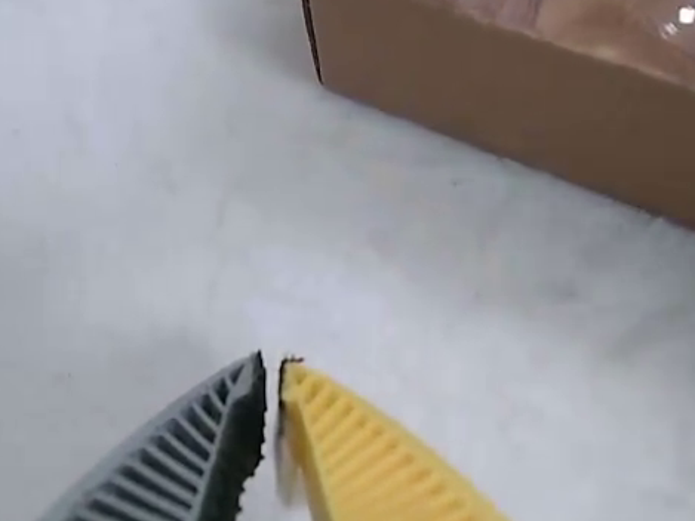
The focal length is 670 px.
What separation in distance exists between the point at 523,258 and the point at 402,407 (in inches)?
1.85

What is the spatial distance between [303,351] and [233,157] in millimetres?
56

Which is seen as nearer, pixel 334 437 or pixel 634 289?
pixel 334 437

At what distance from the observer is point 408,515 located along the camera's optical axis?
0.302ft

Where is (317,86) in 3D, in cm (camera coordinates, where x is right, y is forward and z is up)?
(-0.8, 18.4, 4.8)

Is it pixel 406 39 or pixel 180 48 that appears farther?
pixel 180 48

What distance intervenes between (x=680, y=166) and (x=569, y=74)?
0.03 metres

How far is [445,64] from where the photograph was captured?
0.14 metres

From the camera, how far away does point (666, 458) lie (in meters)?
0.15

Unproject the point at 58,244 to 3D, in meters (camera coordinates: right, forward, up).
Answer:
(-0.076, 0.172, 0.004)

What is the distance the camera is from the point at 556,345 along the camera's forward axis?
15.8 centimetres

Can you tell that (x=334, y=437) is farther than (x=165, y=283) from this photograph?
No

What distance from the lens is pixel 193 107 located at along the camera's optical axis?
7.24 inches

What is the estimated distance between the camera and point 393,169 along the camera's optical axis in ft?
0.57

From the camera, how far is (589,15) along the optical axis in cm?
17.5

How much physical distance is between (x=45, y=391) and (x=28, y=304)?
2.3cm

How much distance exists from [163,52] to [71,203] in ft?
0.17

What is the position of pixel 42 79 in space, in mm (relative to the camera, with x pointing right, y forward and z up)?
(-89, 190, 53)

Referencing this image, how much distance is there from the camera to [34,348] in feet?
0.54

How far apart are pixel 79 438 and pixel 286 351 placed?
0.174ft

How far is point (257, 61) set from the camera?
188 mm
